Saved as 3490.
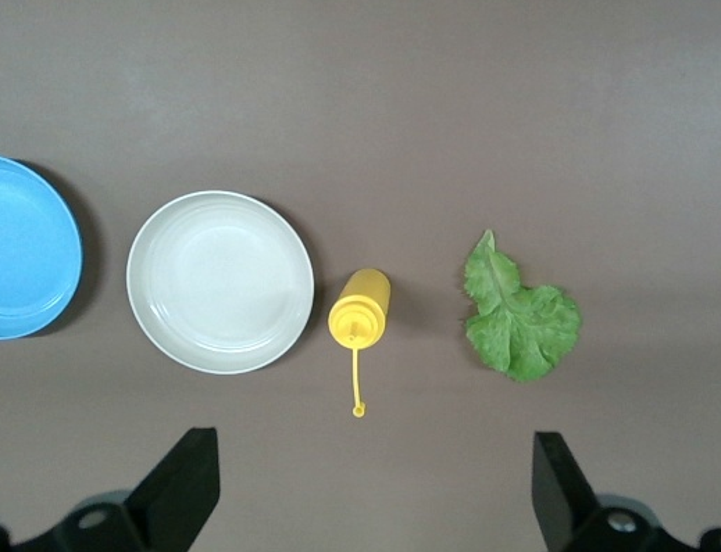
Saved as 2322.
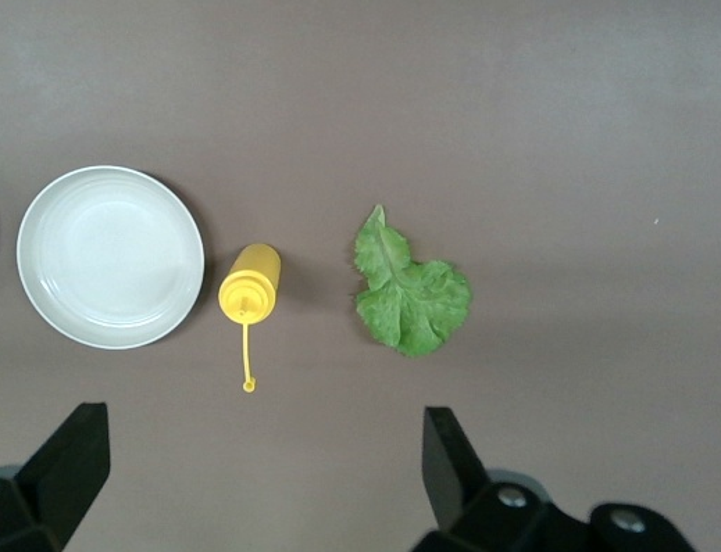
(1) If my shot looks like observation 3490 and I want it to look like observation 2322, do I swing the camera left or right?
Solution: Right.
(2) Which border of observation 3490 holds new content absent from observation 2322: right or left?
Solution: Left.
